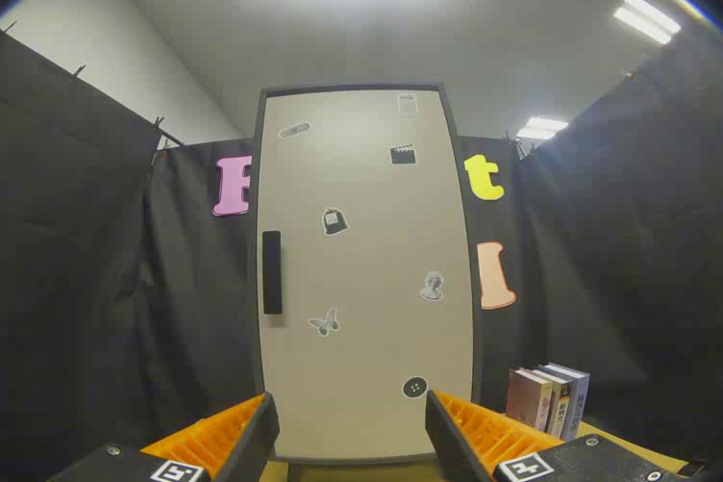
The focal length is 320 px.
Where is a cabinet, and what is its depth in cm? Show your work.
Location: (364, 275)
Opposite edges: (258, 279), (471, 270)
Apparent size = √((471 - 258)² + (279 - 270)²) = 213 px
Physical size ≈ 33.5 cm
Depth = focal length · physical size / apparent size = 320 · 33.5 / 213 = 50.3 cm
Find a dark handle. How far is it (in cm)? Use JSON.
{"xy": [272, 273], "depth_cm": 47.4}
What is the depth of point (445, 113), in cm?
51.4
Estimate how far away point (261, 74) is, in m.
2.110
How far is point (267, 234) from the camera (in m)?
0.482
